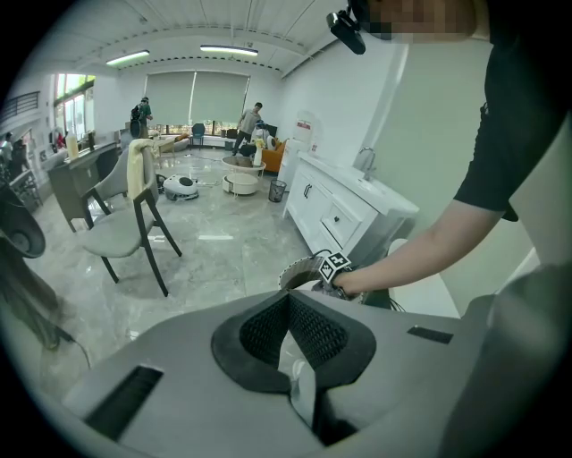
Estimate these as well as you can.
Operator: Would pixel 256,263 be farther from the viewpoint than pixel 245,202?
(a) No (b) Yes
Robot: a
Operator: Would pixel 248,162 be farther from the viewpoint than pixel 355,256?
(a) No (b) Yes
Robot: b
Operator: Would pixel 344,106 be farther from the viewpoint than pixel 353,188?
(a) No (b) Yes
Robot: b
Operator: Need depth of pixel 225,149 from the camera.
(a) 13.4 feet (b) 7.6 feet (c) 23.5 feet
Robot: a
Operator: need distance pixel 245,202 to pixel 355,256
(a) 2.4 feet (b) 18.8 feet (c) 9.5 feet (d) 4.8 feet
Robot: d
